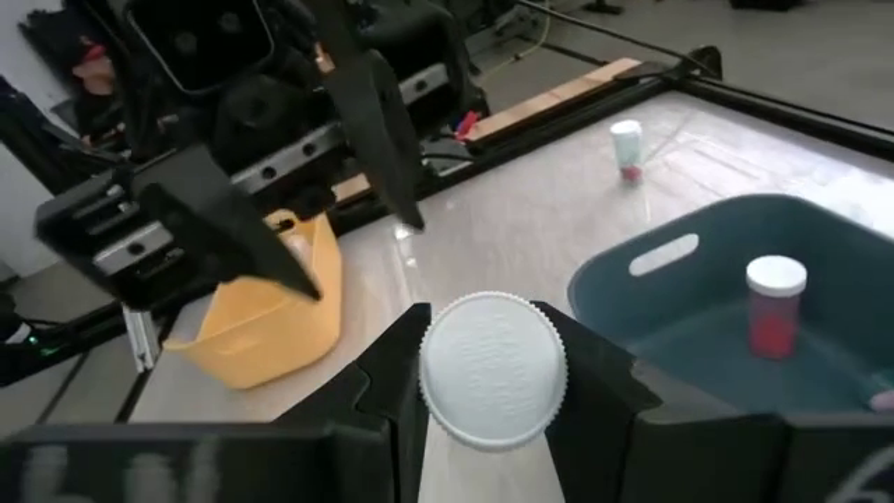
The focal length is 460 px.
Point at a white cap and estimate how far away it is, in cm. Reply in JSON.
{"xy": [492, 356], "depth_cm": 7.5}
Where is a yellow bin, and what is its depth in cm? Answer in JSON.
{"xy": [268, 333], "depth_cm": 37.7}
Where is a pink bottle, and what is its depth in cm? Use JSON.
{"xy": [774, 273], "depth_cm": 23.9}
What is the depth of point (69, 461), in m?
0.035
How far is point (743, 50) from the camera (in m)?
2.421
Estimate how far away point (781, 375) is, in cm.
25.6
